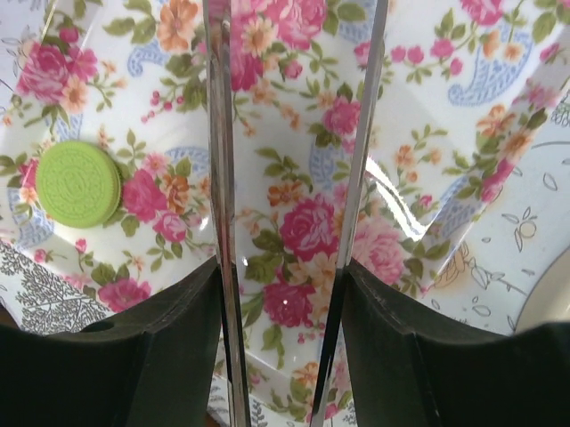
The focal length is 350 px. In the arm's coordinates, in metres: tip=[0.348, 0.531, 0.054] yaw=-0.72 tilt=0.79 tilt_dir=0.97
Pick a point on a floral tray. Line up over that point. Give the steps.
Floral tray: pixel (476, 75)
Spot straight below the gripper: (288, 251)
Offset right in the image ~ 0.083 m
Offset up in the image ~ 0.081 m
Image right, in the arm's axes = (cos(yaw), sin(yaw)) = (cos(-0.72), sin(-0.72)) = (0.752, -0.659)
Image up, in the arm's axes = (-sin(yaw), cos(yaw)) = (0.659, 0.752)
Move = offset right * image right + offset up * image up = 0.083 * (0.752, -0.659) + 0.081 * (0.659, 0.752) = (0.116, 0.006) m
Goal = tip + move = (0.348, 0.531) + (0.116, 0.006) = (0.464, 0.537) m
Distance to move = sqrt(0.116**2 + 0.006**2) = 0.116 m
Lined up already (within 0.02 m)? 0.116 >= 0.02, so no
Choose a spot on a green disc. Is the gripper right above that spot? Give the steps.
Green disc: pixel (77, 180)
Spot straight below the gripper: (288, 251)
Offset right in the image ~ -0.105 m
Offset up in the image ~ 0.035 m
Image right, in the arm's axes = (cos(yaw), sin(yaw)) = (cos(-0.72), sin(-0.72)) = (0.752, -0.659)
Image up, in the arm's axes = (-sin(yaw), cos(yaw)) = (0.659, 0.752)
Move = offset right * image right + offset up * image up = -0.105 * (0.752, -0.659) + 0.035 * (0.659, 0.752) = (-0.056, 0.096) m
Goal = tip + move = (0.348, 0.531) + (-0.056, 0.096) = (0.292, 0.627) m
Distance to move = sqrt((-0.056)**2 + 0.096**2) = 0.111 m
Lined up (within 0.02 m)? 0.111 >= 0.02, so no
